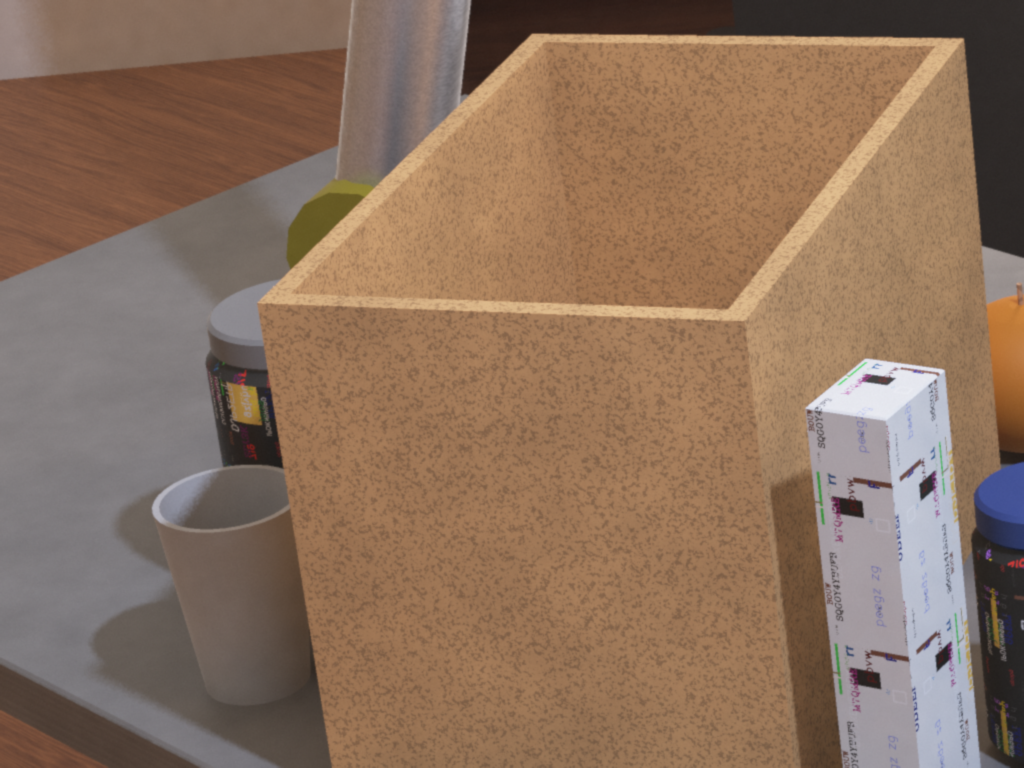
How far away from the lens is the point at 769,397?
5.198 feet

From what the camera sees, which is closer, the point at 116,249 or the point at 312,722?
the point at 312,722

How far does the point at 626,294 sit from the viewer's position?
1.908 metres

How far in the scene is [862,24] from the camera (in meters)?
2.523

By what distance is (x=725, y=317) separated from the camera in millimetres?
1560

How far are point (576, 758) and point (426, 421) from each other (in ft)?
0.499

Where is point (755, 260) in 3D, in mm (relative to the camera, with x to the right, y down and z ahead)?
(109, -55, 1877)

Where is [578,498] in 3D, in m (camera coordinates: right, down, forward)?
(0.026, 0.044, 1.614)

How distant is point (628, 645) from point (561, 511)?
61 millimetres

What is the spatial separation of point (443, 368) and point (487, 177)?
21.9 centimetres

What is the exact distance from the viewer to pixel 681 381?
157.5 centimetres

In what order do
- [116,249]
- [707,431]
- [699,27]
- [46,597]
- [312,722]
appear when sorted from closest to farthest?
1. [707,431]
2. [312,722]
3. [46,597]
4. [116,249]
5. [699,27]

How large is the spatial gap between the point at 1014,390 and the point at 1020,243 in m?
0.601

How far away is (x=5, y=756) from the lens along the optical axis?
121.94 inches

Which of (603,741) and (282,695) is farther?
(282,695)

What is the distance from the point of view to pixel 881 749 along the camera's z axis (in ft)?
5.242

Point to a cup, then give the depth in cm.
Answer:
[238,580], 176.9 cm

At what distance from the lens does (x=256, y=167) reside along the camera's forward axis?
4169 millimetres
